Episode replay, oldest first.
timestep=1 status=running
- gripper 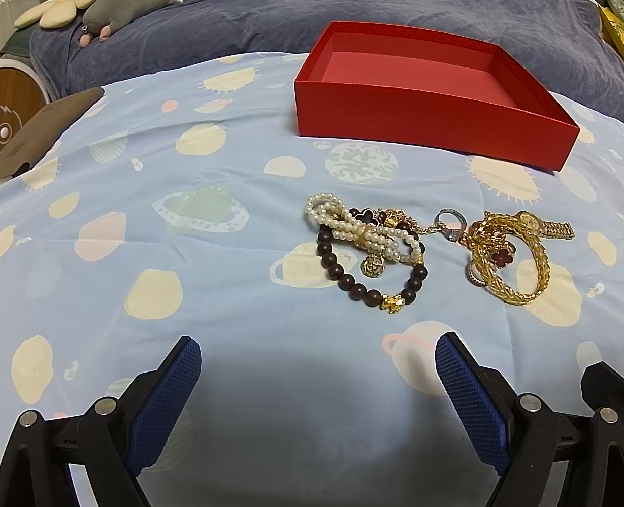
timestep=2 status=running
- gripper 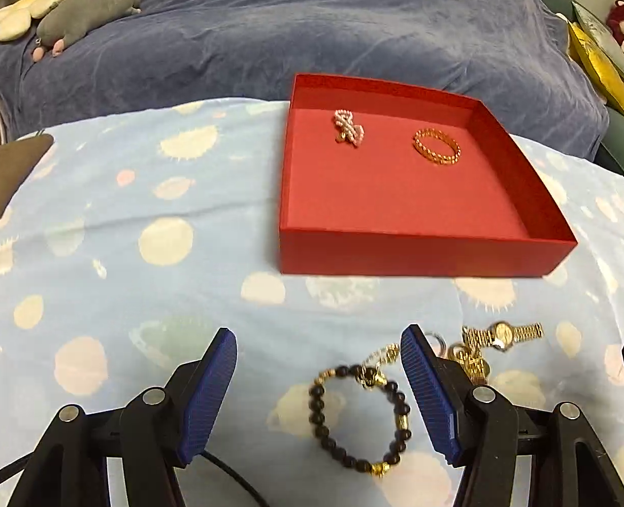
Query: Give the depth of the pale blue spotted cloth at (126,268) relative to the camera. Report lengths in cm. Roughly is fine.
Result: around 21 cm
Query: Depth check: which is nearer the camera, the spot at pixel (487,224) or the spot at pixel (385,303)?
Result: the spot at pixel (385,303)
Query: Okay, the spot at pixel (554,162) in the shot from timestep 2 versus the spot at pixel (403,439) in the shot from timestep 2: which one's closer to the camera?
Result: the spot at pixel (403,439) in the shot from timestep 2
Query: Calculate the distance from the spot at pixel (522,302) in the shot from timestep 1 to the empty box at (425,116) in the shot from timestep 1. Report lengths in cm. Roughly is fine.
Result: around 15 cm
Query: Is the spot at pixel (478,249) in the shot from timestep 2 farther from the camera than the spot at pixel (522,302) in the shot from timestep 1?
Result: yes
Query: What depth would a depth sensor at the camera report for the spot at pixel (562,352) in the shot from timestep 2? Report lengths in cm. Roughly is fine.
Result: around 19 cm
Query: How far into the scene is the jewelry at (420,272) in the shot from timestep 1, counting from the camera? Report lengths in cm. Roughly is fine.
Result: around 16 cm
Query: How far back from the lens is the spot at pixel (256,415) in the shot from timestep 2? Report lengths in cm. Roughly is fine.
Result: around 16 cm
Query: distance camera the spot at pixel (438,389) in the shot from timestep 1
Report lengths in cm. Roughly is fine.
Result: around 12 cm
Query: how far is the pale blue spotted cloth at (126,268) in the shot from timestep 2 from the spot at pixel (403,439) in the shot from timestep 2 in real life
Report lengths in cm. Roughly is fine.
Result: around 22 cm
